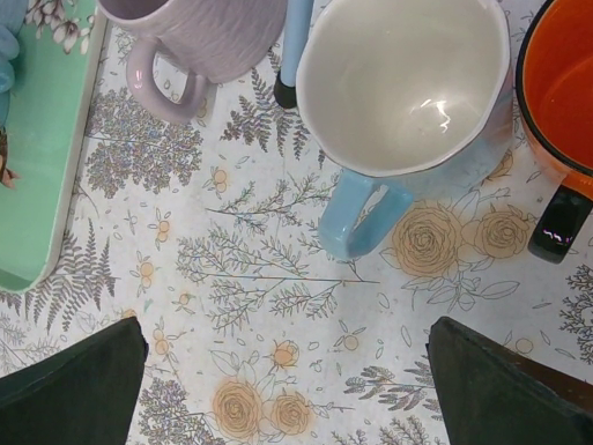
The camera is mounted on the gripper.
Best lateral move for the gripper to line up with the lavender mug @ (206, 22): left.
Given the location of the lavender mug @ (206, 22), the move that brings the tray @ (12, 258) there in camera terms is 206 mm to the right, 138 mm up and 164 mm back.
